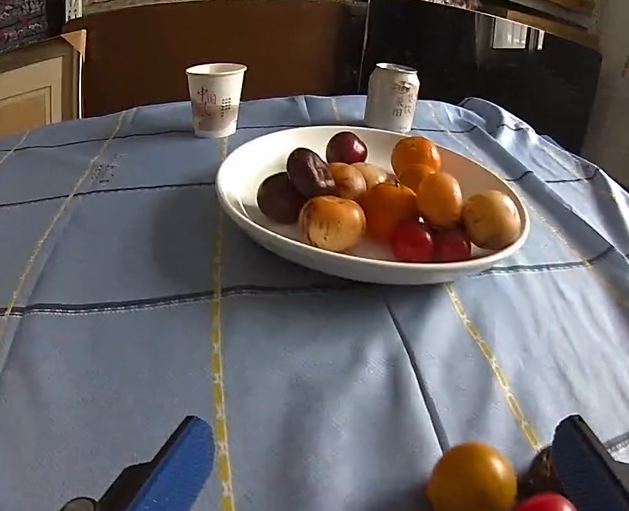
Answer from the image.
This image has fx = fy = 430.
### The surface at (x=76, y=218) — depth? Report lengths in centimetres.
Roughly 33.8 centimetres.

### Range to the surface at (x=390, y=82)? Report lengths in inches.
About 20.0 inches from the camera.

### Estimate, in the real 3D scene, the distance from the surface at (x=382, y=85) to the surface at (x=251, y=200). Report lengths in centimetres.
About 27.6 centimetres.

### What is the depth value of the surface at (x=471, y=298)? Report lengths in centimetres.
About 28.1 centimetres from the camera.

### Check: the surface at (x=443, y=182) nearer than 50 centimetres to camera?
Yes.

